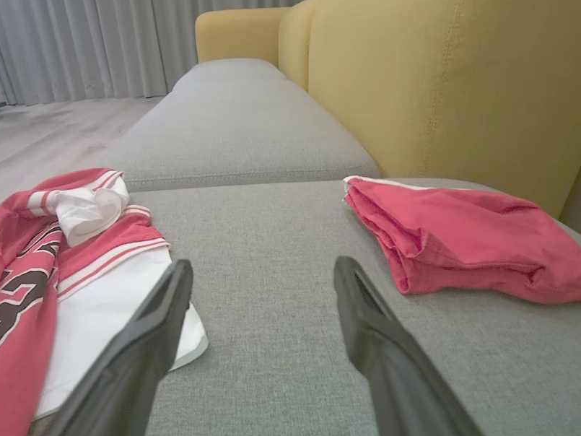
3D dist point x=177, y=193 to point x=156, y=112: 661 mm
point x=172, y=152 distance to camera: 652 mm
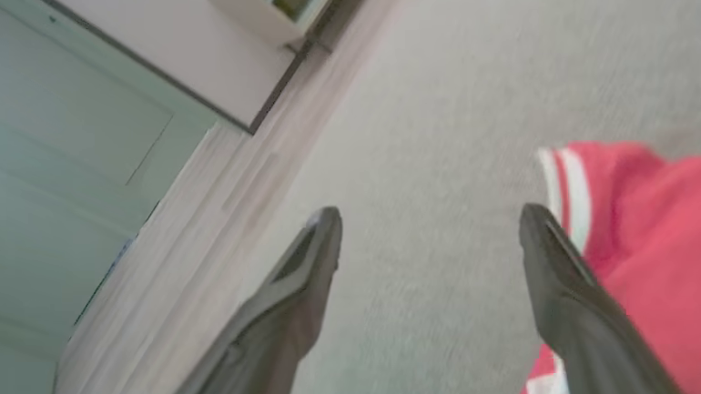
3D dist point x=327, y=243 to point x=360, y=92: 491 mm
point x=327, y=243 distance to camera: 97 mm
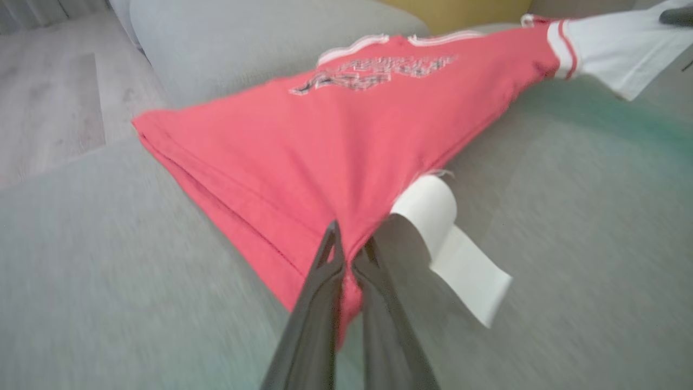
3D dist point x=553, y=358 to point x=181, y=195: 230 mm
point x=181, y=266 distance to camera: 143 mm
